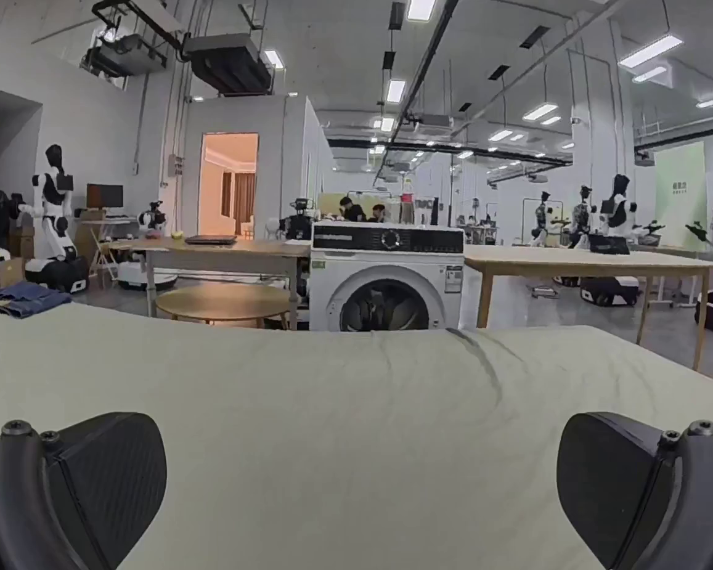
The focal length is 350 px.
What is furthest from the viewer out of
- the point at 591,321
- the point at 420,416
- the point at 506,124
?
the point at 506,124

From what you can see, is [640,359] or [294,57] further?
[294,57]

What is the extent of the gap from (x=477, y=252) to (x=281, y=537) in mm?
1408

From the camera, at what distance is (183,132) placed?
222.78 inches

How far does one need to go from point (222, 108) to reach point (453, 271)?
6.221 m

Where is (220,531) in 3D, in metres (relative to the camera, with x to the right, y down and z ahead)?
(-0.130, 0.243, 0.273)

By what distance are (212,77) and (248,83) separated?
0.690m

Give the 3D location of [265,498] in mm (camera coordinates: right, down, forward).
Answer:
(-98, 233, 331)

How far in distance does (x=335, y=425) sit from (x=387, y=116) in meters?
8.473

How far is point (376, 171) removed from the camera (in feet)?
25.136

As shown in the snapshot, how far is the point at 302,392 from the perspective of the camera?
0.581m

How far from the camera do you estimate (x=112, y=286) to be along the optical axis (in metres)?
3.471

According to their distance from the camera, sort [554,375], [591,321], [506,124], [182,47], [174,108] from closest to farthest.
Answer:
[554,375] < [591,321] < [182,47] < [174,108] < [506,124]

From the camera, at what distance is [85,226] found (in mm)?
3709

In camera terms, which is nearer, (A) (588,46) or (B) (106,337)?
(B) (106,337)

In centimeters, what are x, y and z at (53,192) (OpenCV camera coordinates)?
(-309.8, -83.3, 260.1)

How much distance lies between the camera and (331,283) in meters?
1.310

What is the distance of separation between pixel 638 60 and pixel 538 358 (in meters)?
5.453

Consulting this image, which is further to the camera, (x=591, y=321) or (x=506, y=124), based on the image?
(x=506, y=124)

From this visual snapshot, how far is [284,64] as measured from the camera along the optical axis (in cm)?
758.4

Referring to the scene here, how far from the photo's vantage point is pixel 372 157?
7751 mm

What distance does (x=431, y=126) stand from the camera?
7.573 meters

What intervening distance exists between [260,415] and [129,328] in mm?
555
